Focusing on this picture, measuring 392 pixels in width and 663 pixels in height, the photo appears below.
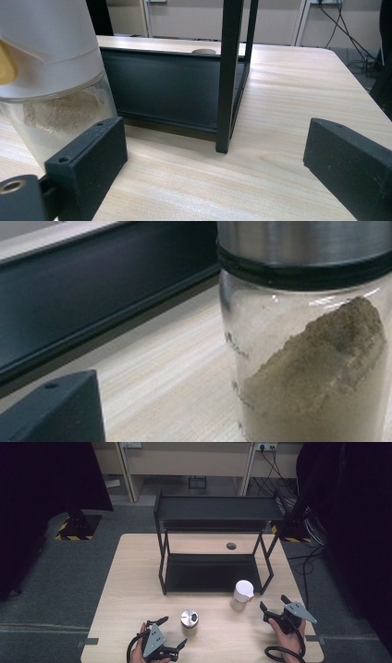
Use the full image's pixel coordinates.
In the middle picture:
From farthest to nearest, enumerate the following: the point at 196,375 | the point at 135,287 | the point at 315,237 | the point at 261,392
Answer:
the point at 135,287
the point at 196,375
the point at 261,392
the point at 315,237

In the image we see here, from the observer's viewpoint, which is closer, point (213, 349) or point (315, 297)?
point (315, 297)

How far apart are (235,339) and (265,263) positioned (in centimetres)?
3.4

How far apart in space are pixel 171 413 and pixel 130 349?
0.293 ft

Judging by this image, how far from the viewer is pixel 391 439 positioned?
0.175 metres

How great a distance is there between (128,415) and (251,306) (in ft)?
0.469

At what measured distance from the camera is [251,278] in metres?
0.121

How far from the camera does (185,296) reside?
0.370m

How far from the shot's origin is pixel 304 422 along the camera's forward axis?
0.138 meters

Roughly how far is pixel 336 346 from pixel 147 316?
24.4cm

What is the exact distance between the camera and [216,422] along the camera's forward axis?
0.219 metres

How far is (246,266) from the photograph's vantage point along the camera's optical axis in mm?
120

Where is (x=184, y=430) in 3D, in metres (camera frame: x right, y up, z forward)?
(-0.007, -0.058, 0.218)

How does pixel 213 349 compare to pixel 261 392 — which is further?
pixel 213 349

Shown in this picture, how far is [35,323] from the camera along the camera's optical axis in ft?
1.114

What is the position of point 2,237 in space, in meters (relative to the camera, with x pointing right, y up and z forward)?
(-0.677, 0.331, 1.463)

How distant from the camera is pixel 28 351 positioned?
0.997 ft

